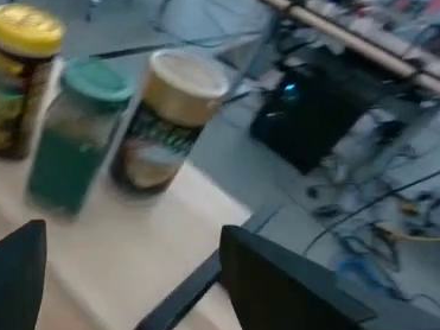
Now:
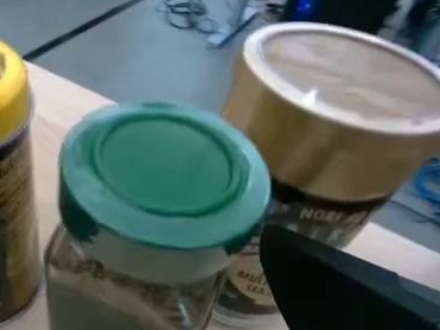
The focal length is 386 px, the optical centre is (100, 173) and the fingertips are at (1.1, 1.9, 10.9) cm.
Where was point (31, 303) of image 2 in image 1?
[25, 159]
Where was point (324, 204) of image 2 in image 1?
[166, 121]
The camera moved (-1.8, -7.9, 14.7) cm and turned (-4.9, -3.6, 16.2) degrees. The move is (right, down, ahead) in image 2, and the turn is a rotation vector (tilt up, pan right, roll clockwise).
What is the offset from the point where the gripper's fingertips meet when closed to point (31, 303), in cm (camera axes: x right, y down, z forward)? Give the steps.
In image 1: (25, 159)
Lens distortion: small
Corrected for the turn = (25, 159) rotated by (4.9, 3.6, -16.2) degrees = (44, 145)
Shift in y = 145 − 303 = -158 px
Pixels from centre = 145 − 173 = -28 px
Depth = (focal length × move down − pixels from centre × move ahead) ÷ shift = (386 × (-7.9) − (-28) × 14.7) ÷ (-158) = (-3049.4 − (-411.6)) ÷ (-158) = -2637.8 ÷ (-158) = 16.7 cm
Right of the camera = (x − centre x) × depth ÷ focal length = (31 − 100) × 16.7 ÷ 386 = -3.0 cm
Down from the camera = (y − centre y) × depth ÷ focal length = (303 − 173) × 16.7 ÷ 386 = 5.6 cm
From the fingertips = (right, down, depth) − fingertips = (-3.0, 5.6, 16.7) − (1.1, 1.9, 10.9) = (-4.1, 3.7, 5.8) cm
Between the fingers? no
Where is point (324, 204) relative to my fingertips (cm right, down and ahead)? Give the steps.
In image 1: (166, 121)
Lens distortion: small
Corrected for the turn = (166, 121) rotated by (4.9, 3.6, -16.2) degrees = (170, 66)
Shift in x = 170 − 324 = -154 px
Pixels from centre = 170 − 100 = 70 px
Depth = (focal length × move right − pixels from centre × move ahead) ÷ shift = (386 × (-1.8) − 70 × 14.7) ÷ (-154) = (-694.8 − 1029) ÷ (-154) = -1723.8 ÷ (-154) = 11.2 cm
Right of the camera = (x − centre x) × depth ÷ focal length = (324 − 100) × 11.2 ÷ 386 = 6.5 cm
Down from the camera = (y − centre y) × depth ÷ focal length = (204 − 173) × 11.2 ÷ 386 = 0.9 cm
From the fingertips = (right, down, depth) − fingertips = (6.5, 0.9, 11.2) − (1.1, 1.9, 10.9) = (5.4, -1.0, 0.3) cm
Between the fingers? no
